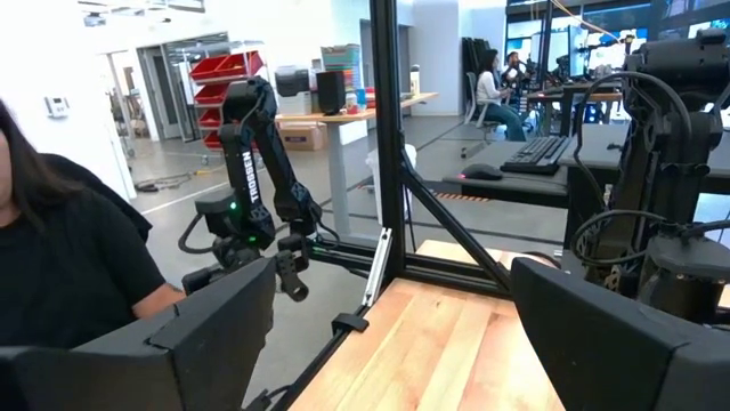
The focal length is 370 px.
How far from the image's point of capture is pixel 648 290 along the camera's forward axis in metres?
0.346

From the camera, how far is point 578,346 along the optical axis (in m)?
0.078

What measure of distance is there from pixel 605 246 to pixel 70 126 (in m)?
2.834

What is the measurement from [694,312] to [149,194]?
4.660 metres

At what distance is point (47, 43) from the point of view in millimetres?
2143

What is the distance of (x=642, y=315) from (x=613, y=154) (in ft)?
3.605

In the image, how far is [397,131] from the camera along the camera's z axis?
2.133 ft

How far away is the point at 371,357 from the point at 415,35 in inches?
206.65

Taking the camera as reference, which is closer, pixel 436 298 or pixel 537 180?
pixel 436 298

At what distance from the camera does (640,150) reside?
423 mm

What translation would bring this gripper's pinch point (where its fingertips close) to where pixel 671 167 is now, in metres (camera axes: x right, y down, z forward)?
(0.285, -0.058, 0.240)

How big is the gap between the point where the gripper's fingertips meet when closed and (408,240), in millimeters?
757

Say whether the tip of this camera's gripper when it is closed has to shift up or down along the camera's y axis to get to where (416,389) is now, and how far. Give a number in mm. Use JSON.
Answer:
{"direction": "down", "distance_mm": 223}

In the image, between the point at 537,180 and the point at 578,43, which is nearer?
the point at 537,180

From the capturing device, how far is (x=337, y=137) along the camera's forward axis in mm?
2617

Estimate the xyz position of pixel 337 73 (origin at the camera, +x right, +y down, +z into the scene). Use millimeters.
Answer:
(-153, -818, 2241)

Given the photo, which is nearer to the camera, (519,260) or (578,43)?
(519,260)

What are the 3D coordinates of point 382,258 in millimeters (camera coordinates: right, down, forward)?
(39, 95, 699)

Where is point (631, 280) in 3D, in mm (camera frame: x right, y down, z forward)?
(295, 79, 399)

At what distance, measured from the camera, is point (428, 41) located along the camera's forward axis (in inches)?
197.39

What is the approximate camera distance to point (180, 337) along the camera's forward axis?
2.43 inches

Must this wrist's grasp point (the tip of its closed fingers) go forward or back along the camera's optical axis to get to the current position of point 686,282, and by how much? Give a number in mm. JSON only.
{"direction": "forward", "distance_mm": 202}

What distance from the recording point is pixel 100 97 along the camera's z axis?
246.1 centimetres

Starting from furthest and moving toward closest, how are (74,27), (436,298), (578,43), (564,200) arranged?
1. (578,43)
2. (74,27)
3. (564,200)
4. (436,298)

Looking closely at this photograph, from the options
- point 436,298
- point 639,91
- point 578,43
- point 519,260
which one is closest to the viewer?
point 519,260

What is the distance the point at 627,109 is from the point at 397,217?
15.64 inches

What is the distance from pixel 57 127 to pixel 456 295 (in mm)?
2592
